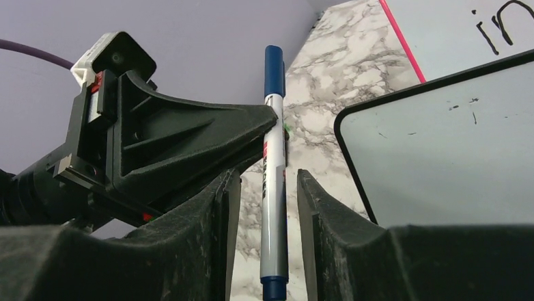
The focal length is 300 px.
I need the small rectangular black-framed whiteboard located at [452, 144] at the blue marker cap located at [273, 51]. Do I move it left or right in the picture?
=> Left.
Which vertical direction in the image is the small rectangular black-framed whiteboard located at [452, 144] from the blue marker cap located at [273, 51]? Answer up or down.
=> Down.
Is 50 mm of forward travel enough to carry the fingertips beyond the point where they line up with the blue marker cap located at [273, 51]? Answer yes or no.
=> No.
